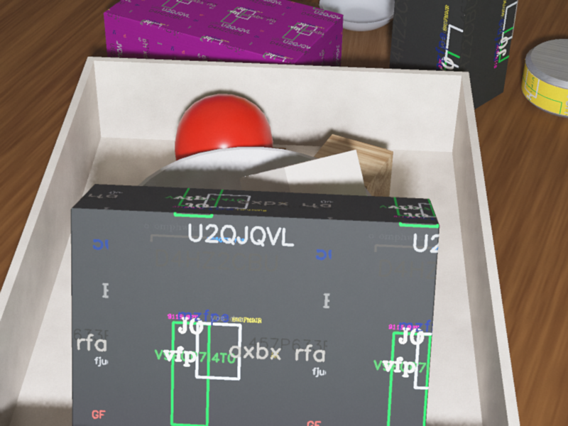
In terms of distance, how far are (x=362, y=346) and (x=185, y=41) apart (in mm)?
435

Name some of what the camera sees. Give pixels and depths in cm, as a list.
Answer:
- bowl [361,13]: 114.0 cm

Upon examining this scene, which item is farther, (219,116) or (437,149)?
(437,149)

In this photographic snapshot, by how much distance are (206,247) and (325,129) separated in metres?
0.346

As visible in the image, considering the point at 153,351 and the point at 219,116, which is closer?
the point at 153,351

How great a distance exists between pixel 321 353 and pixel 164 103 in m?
0.368

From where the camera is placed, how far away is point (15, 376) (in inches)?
28.31

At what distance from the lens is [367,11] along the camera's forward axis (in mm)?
1142

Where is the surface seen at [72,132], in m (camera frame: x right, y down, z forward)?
(-0.154, -0.059, 0.850)

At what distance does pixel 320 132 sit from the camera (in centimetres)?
94.8

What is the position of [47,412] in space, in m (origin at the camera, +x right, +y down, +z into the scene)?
(-0.146, 0.123, 0.719)

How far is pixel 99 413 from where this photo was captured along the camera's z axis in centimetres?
64.4

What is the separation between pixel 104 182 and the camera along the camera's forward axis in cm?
91.2

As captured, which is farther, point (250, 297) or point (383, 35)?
point (383, 35)

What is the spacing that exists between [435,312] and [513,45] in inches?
15.58

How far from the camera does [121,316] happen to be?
0.631 meters

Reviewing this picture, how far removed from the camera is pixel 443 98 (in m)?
0.923

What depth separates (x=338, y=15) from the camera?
1.013 meters
